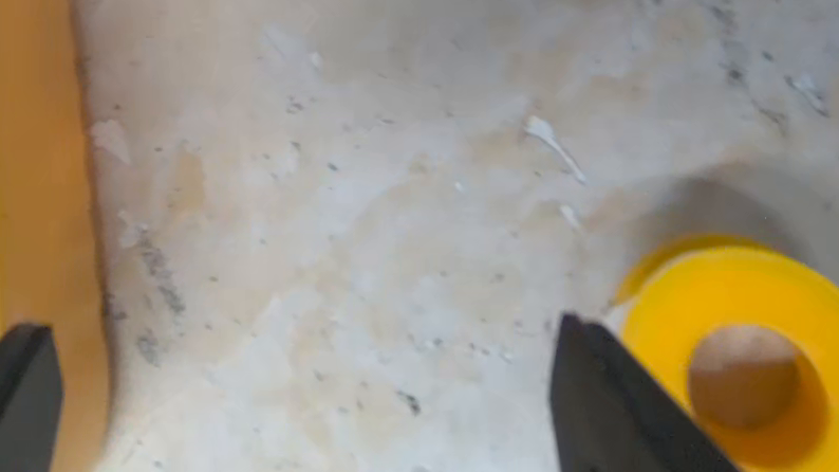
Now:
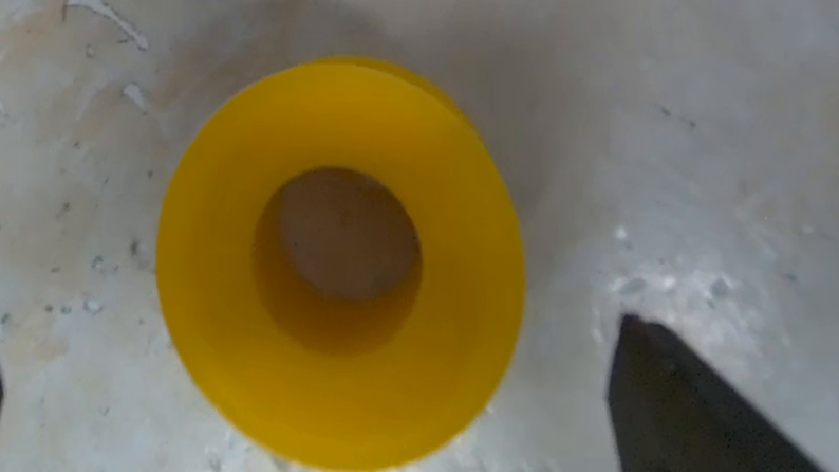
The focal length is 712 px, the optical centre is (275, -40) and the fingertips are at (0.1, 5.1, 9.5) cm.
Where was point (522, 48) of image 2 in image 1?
out of view
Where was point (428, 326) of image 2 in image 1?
[832, 471]
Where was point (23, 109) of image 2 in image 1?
[478, 196]
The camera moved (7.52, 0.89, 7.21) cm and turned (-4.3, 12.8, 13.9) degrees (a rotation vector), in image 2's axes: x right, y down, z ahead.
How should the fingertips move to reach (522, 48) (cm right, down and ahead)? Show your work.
Same point in image 1: out of view, so can't triangulate
Estimated depth: about 13.3 cm
Right of the camera = (x - centre x) * depth / focal length = (522 - 275) * 13.3 / 712 = 4.6 cm
Down from the camera = (y - centre y) * depth / focal length = (48 - (-40)) * 13.3 / 712 = 1.6 cm
Offset = (right, down, depth) - fingertips = (4.6, 1.6, 13.3) - (0.1, 5.1, 9.5) = (4.5, -3.5, 3.8) cm
Would closing now pinch that exact spot? no
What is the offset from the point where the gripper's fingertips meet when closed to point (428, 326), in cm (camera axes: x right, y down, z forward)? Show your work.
Same point in image 1: (832, 471)
Lens distortion: small
Without the rotation = (832, 471) rotated by (4.3, -12.8, -13.9) degrees = (674, 228)
Parallax in x = 674 - 428 = 246 px
Pixels from centre = 674 - 275 = 399 px
Depth = (focal length * move right - pixels from centre * move ahead) / parallax = (712 * 7.52 - 399 * 7.21) / 246 = (5354.24 - 2876.79) / 246 = 2477.45 / 246 = 10.1 cm
Right of the camera: about 2.1 cm
Down from the camera: about 4.8 cm
Offset = (right, down, depth) - fingertips = (2.1, 4.8, 10.1) - (0.1, 5.1, 9.5) = (2.0, -0.3, 0.6) cm
Would closing now pinch that exact spot? maybe
